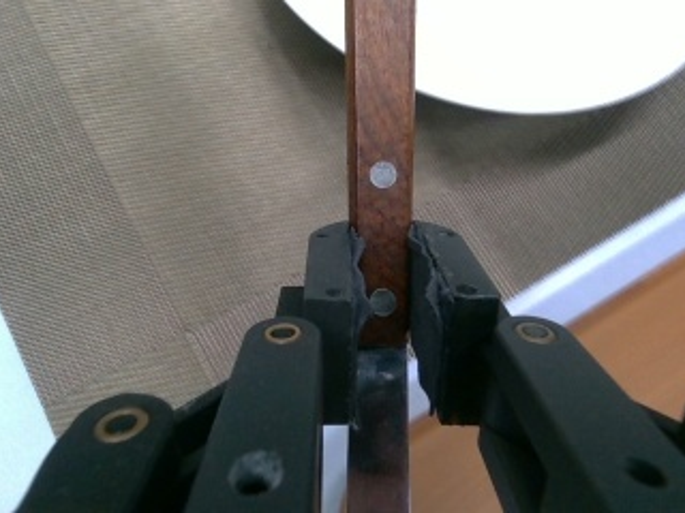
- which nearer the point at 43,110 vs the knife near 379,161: The knife near 379,161.
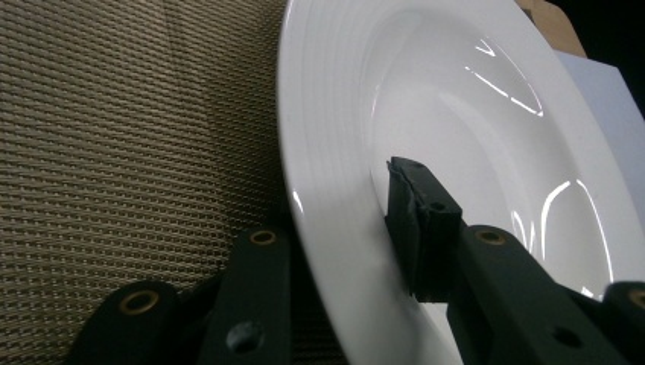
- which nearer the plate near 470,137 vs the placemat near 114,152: The placemat.
